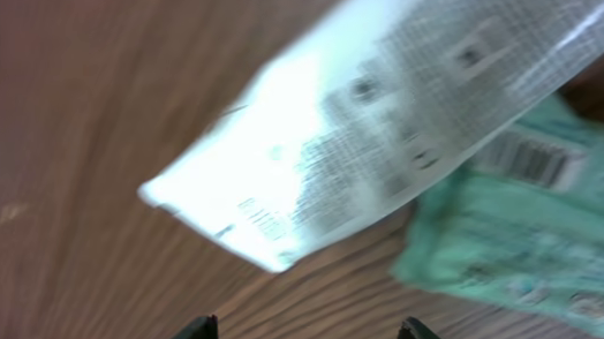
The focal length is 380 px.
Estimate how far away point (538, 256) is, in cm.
12.2
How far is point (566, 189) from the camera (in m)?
0.109
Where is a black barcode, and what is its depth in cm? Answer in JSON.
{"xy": [531, 160], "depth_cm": 11.0}
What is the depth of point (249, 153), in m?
0.136
